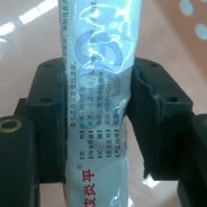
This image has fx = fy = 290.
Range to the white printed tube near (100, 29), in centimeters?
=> 8.4cm
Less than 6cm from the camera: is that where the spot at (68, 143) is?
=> No
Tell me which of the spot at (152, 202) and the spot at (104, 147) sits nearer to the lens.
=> The spot at (104, 147)
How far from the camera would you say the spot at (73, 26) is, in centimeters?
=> 8.3cm
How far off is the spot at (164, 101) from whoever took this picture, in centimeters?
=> 7.7cm
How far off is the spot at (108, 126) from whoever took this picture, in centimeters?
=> 9.5cm
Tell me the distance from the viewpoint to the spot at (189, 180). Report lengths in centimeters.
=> 7.8cm
